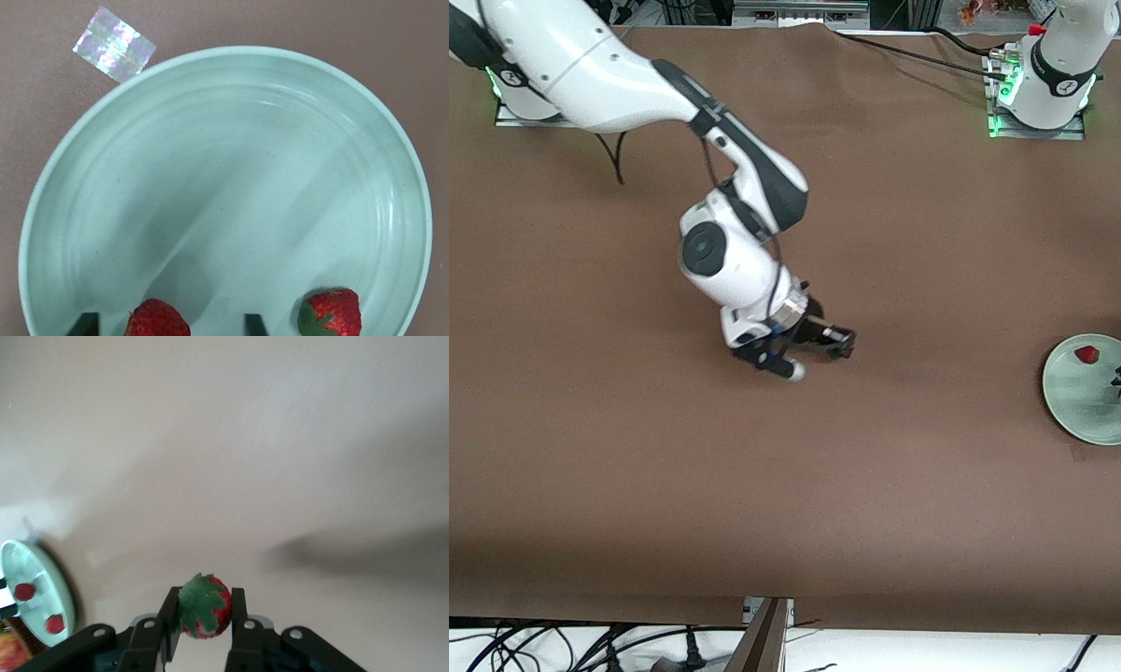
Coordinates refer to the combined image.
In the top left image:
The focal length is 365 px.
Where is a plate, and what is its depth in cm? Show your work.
Position in the image: (248, 179)
Opposite edges: (22, 230), (431, 230)
Size in pixels = 431 - 22 = 409 px
Real size: about 19.4 cm
Distance = focal length * real size / size in pixels = 365 * 19.4 / 409 = 17.3 cm
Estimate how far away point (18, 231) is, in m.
0.17
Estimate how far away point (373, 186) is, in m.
0.19
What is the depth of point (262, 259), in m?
0.19
